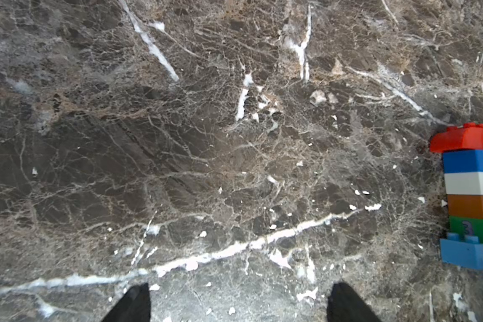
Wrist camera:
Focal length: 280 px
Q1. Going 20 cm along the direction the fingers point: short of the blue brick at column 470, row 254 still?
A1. No.

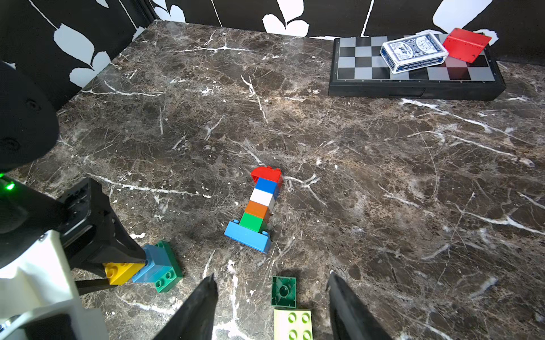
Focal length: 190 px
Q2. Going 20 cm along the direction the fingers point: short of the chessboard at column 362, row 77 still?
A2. Yes.

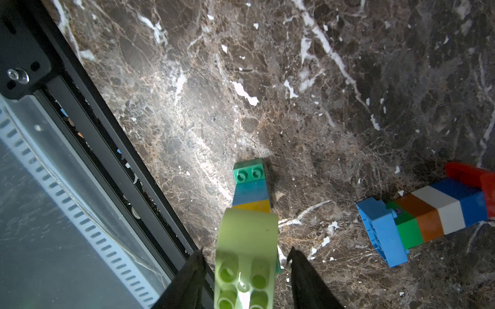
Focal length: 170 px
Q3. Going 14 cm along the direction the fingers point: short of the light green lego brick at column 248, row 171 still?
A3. No.

